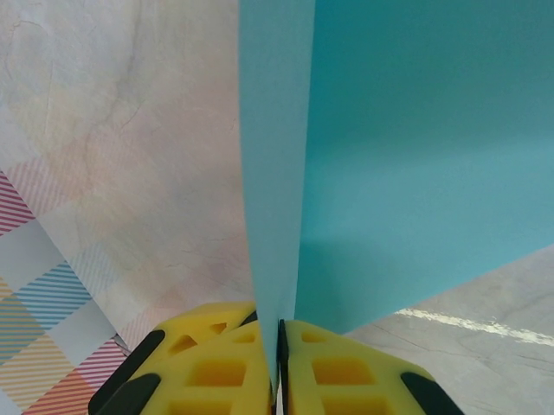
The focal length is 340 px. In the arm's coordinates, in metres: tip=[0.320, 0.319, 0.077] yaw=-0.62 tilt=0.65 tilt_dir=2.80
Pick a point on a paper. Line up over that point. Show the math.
Paper: pixel (429, 186)
Where the gripper would land: (370, 221)
Error right in the image: about 0.017 m
Error up in the image: about 0.022 m
Image right, in the arm's axes = (cos(yaw), sin(yaw)) = (cos(-0.62), sin(-0.62)) = (0.814, -0.581)
Image up, in the arm's axes = (-sin(yaw), cos(yaw)) = (0.581, 0.814)
Move = error right * image right + error up * image up = 0.017 * (0.814, -0.581) + 0.022 * (0.581, 0.814) = (0.027, 0.008) m
New position = tip + move = (0.320, 0.319) + (0.027, 0.008) = (0.347, 0.327) m
Length of the move = sqrt(0.027^2 + 0.008^2) = 0.028 m
Lined up already (within 0.02 m)? 0.028 >= 0.02, so no
